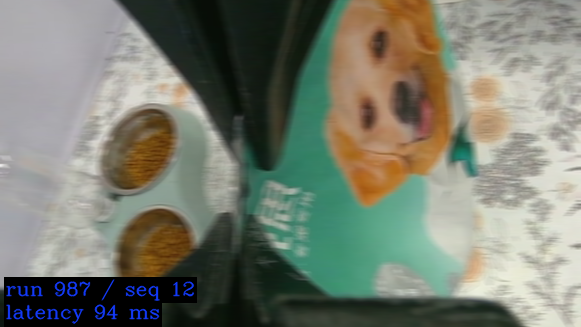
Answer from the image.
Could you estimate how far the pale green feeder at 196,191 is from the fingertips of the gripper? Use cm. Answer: Close to 38.9 centimetres.
